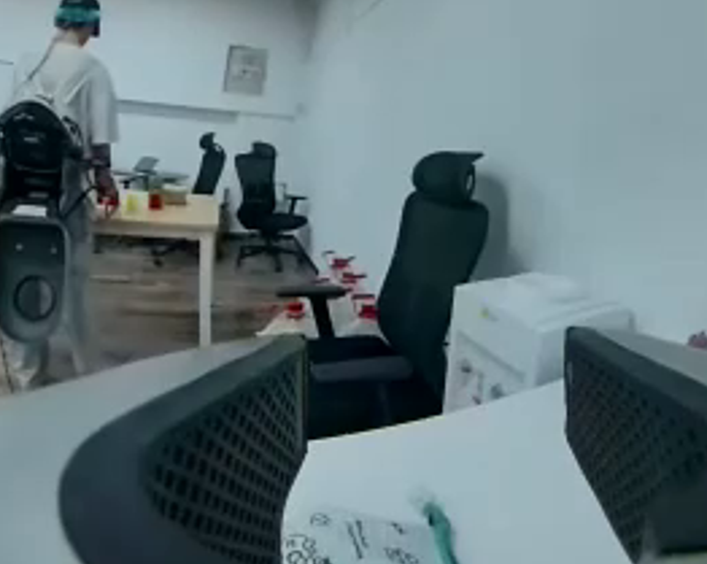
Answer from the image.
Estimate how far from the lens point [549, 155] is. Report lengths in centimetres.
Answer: 102.7
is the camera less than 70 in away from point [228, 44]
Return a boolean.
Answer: False
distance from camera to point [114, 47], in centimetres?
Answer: 382.3
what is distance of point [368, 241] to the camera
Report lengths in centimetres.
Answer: 251.9
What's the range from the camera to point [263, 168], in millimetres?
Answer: 3982
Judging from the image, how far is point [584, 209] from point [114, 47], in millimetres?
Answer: 4892
